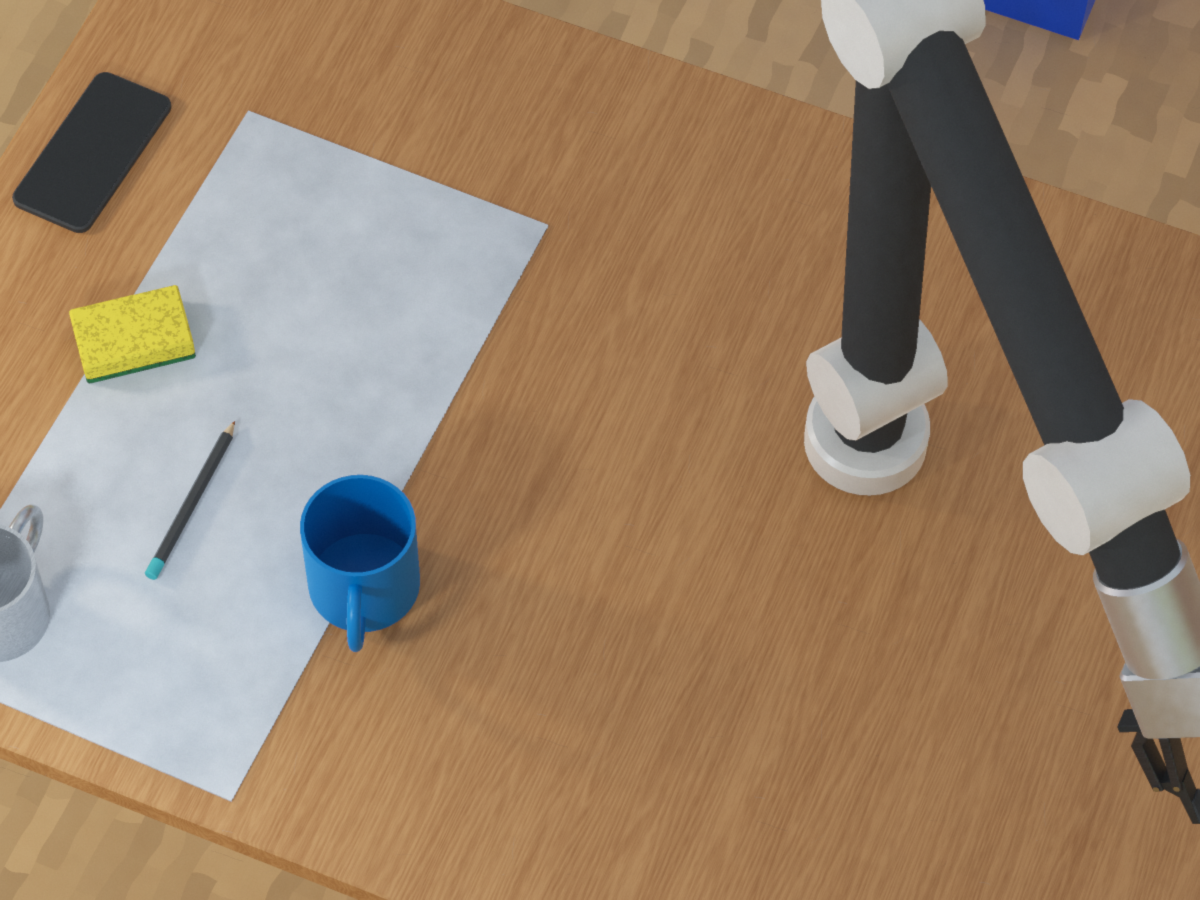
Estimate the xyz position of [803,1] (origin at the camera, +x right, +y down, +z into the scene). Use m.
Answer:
(0.240, -0.528, 3.774)

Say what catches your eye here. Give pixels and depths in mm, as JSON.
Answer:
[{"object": "phone", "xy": [91, 152], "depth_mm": 2620}, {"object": "pencil", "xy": [189, 503], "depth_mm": 2453}]

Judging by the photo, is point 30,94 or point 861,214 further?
point 30,94

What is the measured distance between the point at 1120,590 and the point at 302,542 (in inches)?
24.35

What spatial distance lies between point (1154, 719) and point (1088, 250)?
1.874ft

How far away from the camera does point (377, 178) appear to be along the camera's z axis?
2.618m

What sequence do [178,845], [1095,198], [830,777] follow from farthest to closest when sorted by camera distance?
[1095,198] > [178,845] > [830,777]

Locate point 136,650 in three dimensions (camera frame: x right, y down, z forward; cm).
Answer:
(-34.7, 15.0, 240.1)

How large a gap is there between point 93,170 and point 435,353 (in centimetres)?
32.9

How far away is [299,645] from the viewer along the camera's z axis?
240.5cm

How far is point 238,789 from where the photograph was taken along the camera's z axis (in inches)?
92.44

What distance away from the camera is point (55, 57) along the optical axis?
372.0 centimetres

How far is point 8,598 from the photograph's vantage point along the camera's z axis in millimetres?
2417

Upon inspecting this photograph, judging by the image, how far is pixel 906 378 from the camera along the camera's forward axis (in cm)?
237.8

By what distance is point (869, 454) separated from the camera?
2.455m

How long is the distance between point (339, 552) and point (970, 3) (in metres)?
0.688

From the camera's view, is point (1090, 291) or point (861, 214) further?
point (1090, 291)

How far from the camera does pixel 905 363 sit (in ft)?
7.750
